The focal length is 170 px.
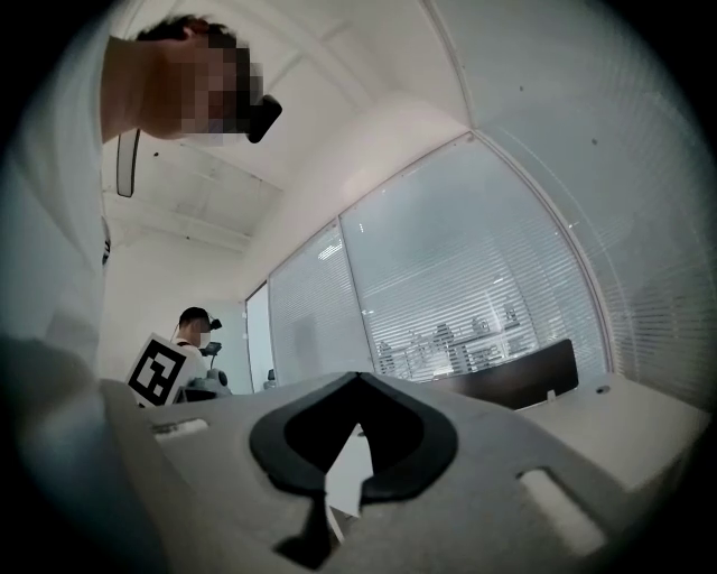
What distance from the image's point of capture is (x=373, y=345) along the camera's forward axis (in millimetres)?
986

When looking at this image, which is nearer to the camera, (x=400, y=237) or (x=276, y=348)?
(x=400, y=237)

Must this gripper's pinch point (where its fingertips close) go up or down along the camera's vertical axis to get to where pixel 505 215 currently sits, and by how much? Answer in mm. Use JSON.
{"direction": "up", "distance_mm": 407}

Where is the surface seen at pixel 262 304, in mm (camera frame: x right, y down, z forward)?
(-1290, 254, 2072)

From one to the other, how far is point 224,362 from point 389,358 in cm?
231.0

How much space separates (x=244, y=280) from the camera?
247.8 cm

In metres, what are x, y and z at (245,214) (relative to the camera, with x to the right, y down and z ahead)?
(-1.877, -1.169, 2.374)

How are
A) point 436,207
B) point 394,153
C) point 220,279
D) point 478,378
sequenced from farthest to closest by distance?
1. point 220,279
2. point 394,153
3. point 436,207
4. point 478,378

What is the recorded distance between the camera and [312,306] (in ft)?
4.474

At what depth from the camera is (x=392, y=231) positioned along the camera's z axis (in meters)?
1.049

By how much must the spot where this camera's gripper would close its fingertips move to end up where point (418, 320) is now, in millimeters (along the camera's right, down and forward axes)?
(320, 132, 756)

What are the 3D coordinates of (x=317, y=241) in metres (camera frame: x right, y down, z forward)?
(-0.379, -0.396, 1.480)

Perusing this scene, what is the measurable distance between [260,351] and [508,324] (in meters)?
2.482

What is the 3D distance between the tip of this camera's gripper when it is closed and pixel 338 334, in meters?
1.094

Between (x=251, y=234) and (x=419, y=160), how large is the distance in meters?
2.921

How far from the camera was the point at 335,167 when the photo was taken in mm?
1559

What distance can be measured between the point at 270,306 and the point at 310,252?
0.824 metres

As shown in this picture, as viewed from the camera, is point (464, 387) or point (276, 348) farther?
point (276, 348)

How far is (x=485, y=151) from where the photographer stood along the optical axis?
74.0cm

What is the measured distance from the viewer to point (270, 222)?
224.0cm

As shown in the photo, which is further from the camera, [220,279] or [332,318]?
[220,279]

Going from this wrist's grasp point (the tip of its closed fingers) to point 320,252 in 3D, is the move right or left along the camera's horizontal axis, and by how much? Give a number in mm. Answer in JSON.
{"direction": "left", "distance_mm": 324}

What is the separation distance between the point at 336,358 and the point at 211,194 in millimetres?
2898

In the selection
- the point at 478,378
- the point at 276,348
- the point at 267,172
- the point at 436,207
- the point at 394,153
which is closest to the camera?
the point at 478,378

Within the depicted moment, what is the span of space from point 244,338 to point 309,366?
5.321 ft

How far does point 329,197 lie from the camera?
4.949 ft

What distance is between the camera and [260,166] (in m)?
1.865
